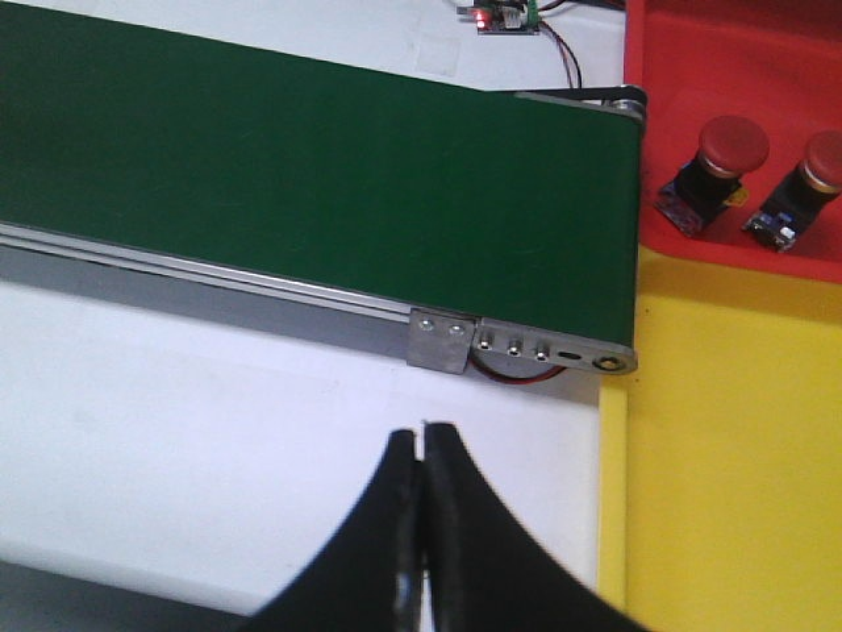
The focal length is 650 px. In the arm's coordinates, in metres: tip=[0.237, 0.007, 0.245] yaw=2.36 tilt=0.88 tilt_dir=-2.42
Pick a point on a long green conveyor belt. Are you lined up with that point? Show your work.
Long green conveyor belt: at (208, 161)
Going straight down, the gripper lands at: (401, 602)
Gap right in the picture ≈ -0.105 m
Gap up in the picture ≈ 0.211 m
Picture right, in the arm's axes = (cos(yaw), sin(yaw)) = (cos(2.36), sin(2.36)) = (-0.710, 0.704)
Picture up, in the arm's axes = (-sin(yaw), cos(yaw)) = (-0.704, -0.710)
Move = gap right × picture right + gap up × picture up = -0.105 × (-0.710, 0.704) + 0.211 × (-0.704, -0.710) = (-0.074, -0.224) m
Goal = tip + move = (0.237, 0.007) + (-0.074, -0.224) = (0.163, -0.217) m
Length of the move = √((-0.074)² + (-0.224)²) = 0.236 m
Lined up (within 0.02 m)? 0.236 ≥ 0.02, so no
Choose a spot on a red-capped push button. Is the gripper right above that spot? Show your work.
Red-capped push button: at (732, 141)
Going straight down, the gripper lands at: (401, 602)
Gap right in the picture ≈ 0.183 m
Gap up in the picture ≈ 0.224 m
Picture right, in the arm's axes = (cos(yaw), sin(yaw)) = (cos(2.36), sin(2.36)) = (-0.710, 0.704)
Picture up, in the arm's axes = (-sin(yaw), cos(yaw)) = (-0.704, -0.710)
Move = gap right × picture right + gap up × picture up = 0.183 × (-0.710, 0.704) + 0.224 × (-0.704, -0.710) = (-0.288, -0.030) m
Goal = tip + move = (0.237, 0.007) + (-0.288, -0.030) = (-0.051, -0.023) m
Length of the move = √((-0.288)² + (-0.030)²) = 0.290 m
Lined up (within 0.02 m)? 0.290 ≥ 0.02, so no
